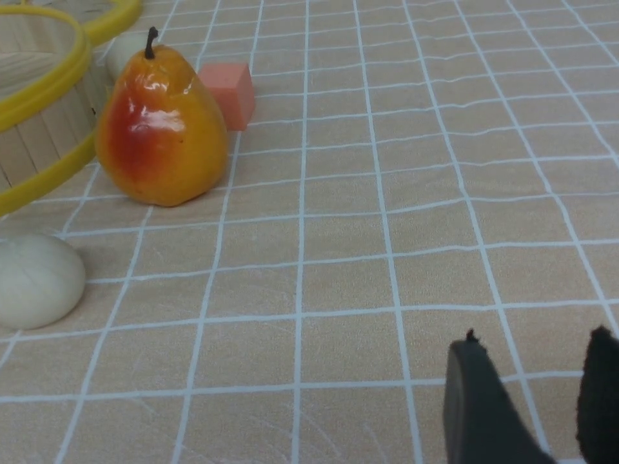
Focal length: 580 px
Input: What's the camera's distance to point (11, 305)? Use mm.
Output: The camera is 284 millimeters from point (11, 305).
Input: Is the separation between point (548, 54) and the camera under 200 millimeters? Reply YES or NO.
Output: NO.
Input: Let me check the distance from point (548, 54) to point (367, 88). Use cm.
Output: It comes to 13.7 centimeters.
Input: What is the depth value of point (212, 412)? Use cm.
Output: 24.7 centimeters from the camera.
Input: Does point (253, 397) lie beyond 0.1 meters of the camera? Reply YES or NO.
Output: YES.
